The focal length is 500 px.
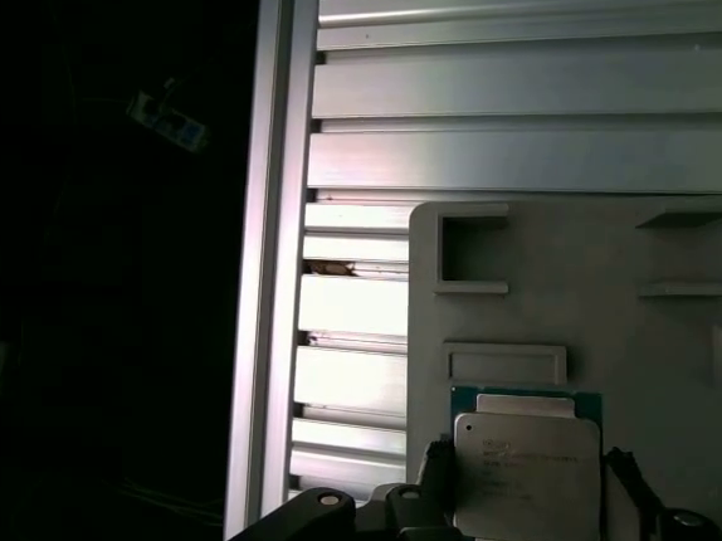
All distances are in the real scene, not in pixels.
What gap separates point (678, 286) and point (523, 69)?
128 mm

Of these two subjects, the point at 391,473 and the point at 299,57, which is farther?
the point at 299,57

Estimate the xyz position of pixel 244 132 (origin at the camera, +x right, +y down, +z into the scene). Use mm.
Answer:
(-255, -302, 1095)

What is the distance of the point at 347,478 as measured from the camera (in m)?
0.259

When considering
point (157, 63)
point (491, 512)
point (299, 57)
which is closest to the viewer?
point (491, 512)

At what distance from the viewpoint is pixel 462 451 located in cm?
16.0

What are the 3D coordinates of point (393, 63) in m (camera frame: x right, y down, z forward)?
(0.017, -0.111, 0.268)

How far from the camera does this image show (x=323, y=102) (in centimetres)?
27.5

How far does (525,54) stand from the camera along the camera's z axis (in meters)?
0.253

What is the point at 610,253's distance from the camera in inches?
8.99

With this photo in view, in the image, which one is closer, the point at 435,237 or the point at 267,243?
the point at 435,237

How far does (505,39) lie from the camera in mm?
255

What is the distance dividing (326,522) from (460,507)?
0.063 metres

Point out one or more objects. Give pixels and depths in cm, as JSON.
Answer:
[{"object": "cpu", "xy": [527, 472], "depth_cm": 15.1}]

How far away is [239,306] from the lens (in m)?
0.275

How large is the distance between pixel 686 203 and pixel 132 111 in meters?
1.224

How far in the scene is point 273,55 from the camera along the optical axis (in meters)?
0.277
